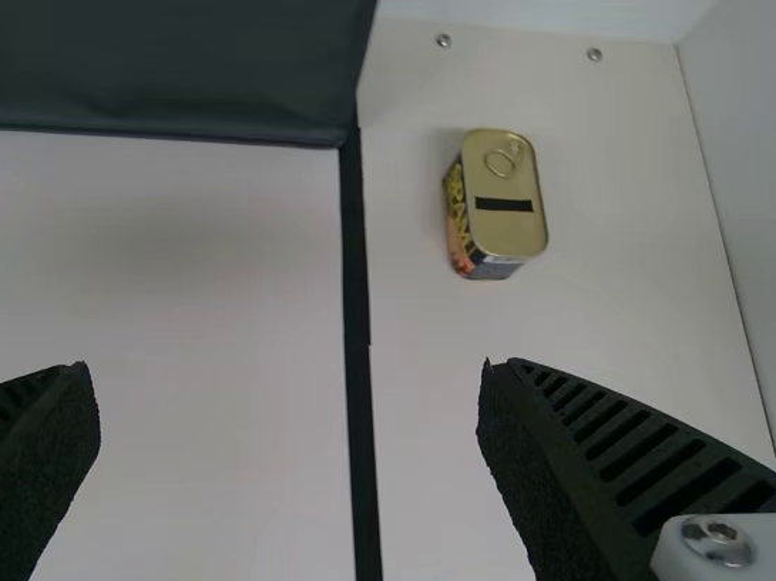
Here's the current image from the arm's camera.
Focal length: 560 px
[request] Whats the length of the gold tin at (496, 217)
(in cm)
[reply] 10.7 cm
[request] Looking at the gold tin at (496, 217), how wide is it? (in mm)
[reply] 65 mm
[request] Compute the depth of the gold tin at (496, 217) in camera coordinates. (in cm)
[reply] 38.7 cm
